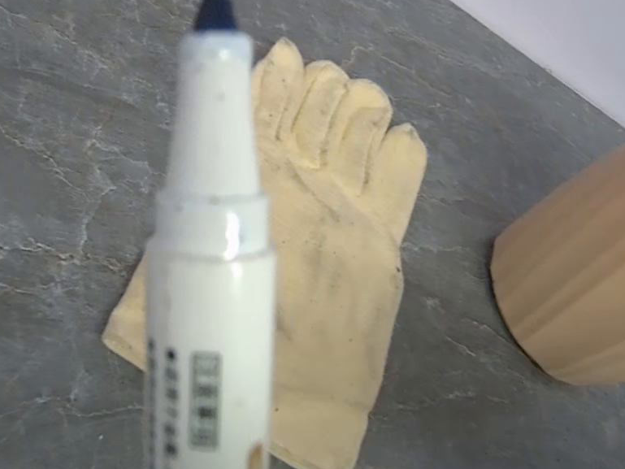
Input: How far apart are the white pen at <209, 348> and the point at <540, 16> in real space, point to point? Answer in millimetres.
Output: 605
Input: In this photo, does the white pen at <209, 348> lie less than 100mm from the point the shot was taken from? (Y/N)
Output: Y
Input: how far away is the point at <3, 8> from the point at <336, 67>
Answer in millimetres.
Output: 208
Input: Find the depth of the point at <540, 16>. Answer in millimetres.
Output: 582
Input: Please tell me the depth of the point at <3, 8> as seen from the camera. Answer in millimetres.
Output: 258
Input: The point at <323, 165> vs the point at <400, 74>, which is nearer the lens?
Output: point at <323, 165>
